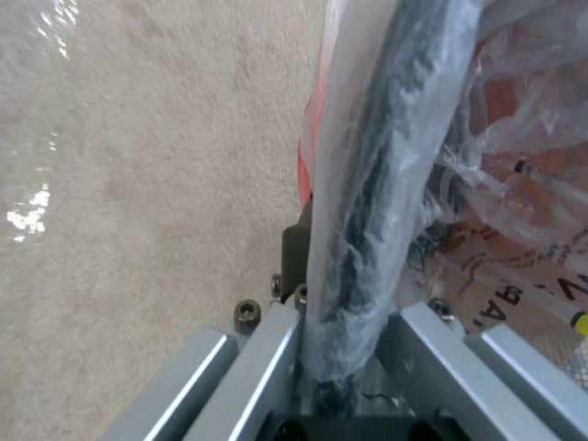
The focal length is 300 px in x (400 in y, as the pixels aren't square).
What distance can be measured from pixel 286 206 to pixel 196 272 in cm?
15.2

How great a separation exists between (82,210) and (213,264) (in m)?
0.18

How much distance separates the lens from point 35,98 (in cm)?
38.8

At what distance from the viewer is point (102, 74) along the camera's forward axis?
1.316ft

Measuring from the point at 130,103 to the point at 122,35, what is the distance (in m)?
0.07

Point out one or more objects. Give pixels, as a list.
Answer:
- trash bin (505, 202)

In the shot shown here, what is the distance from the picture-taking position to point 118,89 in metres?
0.41

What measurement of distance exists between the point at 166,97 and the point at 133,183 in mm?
102

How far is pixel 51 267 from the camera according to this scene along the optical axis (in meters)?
0.40

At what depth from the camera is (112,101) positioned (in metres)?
0.41

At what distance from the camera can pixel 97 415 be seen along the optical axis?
41.9 cm

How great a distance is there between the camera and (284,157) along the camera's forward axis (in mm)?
456

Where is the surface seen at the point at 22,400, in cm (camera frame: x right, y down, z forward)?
(-36.5, 18.5, 40.1)

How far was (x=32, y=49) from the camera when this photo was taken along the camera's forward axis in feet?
1.26

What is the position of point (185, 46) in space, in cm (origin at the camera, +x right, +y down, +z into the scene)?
(-15.1, -18.5, 42.0)
